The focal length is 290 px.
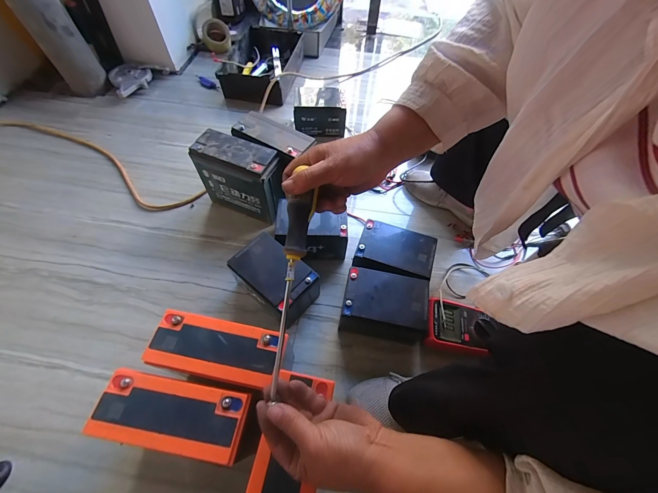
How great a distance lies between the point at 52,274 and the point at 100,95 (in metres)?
0.699

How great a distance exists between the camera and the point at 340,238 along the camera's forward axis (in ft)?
2.005

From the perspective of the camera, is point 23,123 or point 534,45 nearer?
point 534,45

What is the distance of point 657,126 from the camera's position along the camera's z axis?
5.88 inches

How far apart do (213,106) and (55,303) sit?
0.739 meters

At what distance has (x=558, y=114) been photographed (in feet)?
0.683

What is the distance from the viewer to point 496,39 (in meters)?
0.283

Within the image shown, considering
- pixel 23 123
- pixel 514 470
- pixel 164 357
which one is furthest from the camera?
pixel 23 123

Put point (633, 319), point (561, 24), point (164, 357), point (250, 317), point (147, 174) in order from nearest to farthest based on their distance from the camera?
point (633, 319), point (561, 24), point (164, 357), point (250, 317), point (147, 174)

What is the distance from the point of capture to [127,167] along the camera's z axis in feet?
2.708

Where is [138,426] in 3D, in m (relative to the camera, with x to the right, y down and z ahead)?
(-0.231, 0.218, 0.349)

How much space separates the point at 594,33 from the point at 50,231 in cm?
98.8

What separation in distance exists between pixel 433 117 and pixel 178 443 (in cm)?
48.1

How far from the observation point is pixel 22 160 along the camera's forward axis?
820 mm

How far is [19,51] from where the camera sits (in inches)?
36.40

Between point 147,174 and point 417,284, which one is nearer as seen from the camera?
point 417,284

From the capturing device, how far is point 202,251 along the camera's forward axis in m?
0.690

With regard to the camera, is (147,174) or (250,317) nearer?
(250,317)

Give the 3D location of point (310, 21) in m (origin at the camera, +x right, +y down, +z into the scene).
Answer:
(-0.075, -0.932, 1.187)

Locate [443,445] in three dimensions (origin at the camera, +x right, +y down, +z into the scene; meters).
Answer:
(0.110, 0.191, 0.276)

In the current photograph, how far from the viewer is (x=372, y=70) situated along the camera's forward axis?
1164 millimetres

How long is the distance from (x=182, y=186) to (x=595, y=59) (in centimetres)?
84.1

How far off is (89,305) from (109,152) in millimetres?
495
